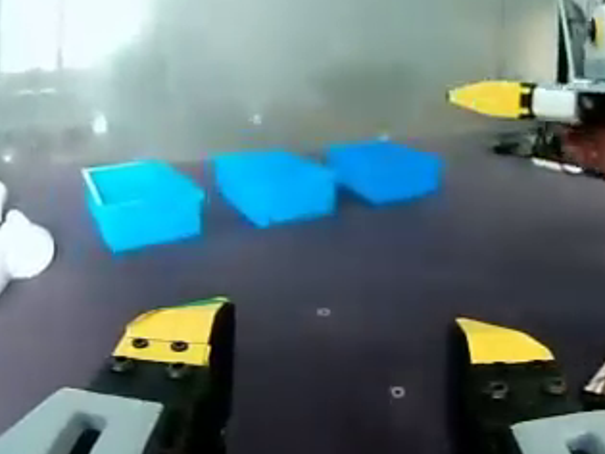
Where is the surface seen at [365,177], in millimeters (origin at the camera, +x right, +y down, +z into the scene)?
(88, -68, 562)

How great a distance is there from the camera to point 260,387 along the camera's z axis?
0.24 meters

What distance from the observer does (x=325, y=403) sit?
228 mm

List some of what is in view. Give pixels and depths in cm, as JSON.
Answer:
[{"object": "dark table", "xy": [523, 249], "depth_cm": 39.9}]

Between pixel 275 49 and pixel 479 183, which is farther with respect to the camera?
pixel 275 49

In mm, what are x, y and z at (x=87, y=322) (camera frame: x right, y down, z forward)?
(-171, 84, 290)

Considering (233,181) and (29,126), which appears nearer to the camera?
(233,181)

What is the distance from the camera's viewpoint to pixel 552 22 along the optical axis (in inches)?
43.58

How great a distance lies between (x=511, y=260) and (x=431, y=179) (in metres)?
0.22

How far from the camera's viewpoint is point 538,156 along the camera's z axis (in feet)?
2.48

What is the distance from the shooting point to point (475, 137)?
1037 mm

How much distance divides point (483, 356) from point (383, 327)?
0.714 ft

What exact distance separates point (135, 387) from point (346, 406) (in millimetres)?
176

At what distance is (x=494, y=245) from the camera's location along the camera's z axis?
414 mm

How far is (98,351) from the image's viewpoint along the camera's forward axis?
26.0 centimetres

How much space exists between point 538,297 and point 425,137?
0.77 metres

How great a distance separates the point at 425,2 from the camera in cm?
86.1

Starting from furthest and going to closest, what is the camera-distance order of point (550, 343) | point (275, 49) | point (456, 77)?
point (456, 77) > point (275, 49) > point (550, 343)
